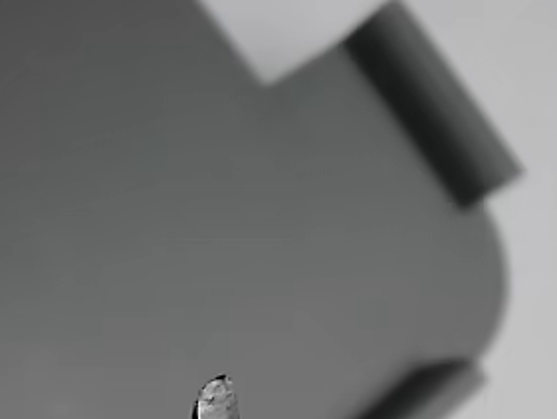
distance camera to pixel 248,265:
13in
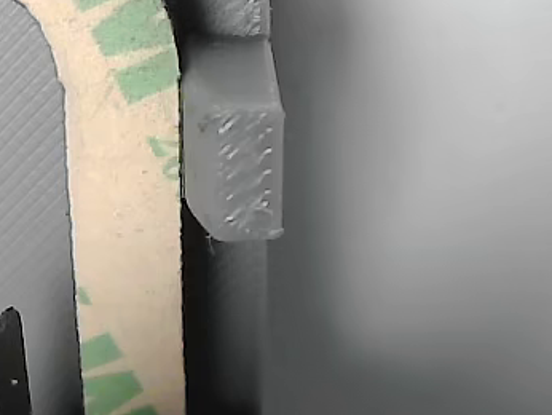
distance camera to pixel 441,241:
7in
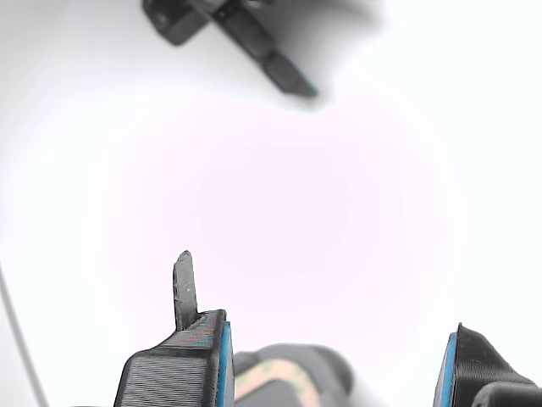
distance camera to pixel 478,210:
13in
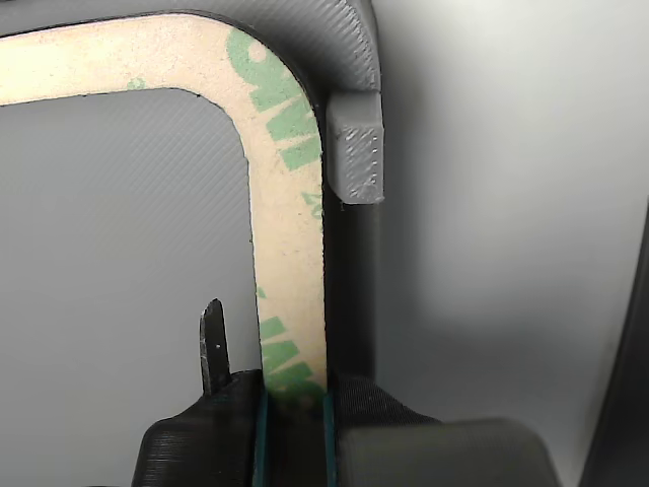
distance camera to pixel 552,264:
7in
